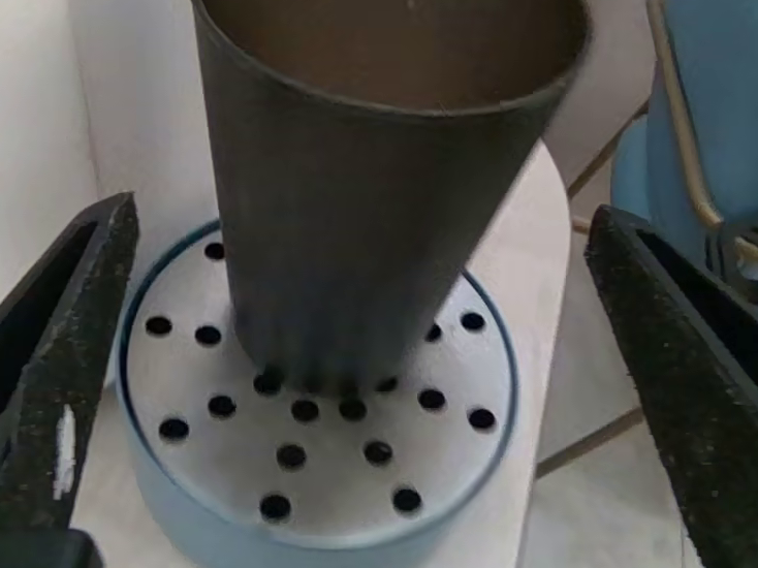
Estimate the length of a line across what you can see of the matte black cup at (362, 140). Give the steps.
Physical size ≈ 6.6 cm
Endpoints: (213, 160), (550, 115)
Size in the image = √((550 - 213)² + (160 - 115)²) = 340 px
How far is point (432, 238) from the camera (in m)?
0.135
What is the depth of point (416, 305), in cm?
16.1
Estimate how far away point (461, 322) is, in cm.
22.1
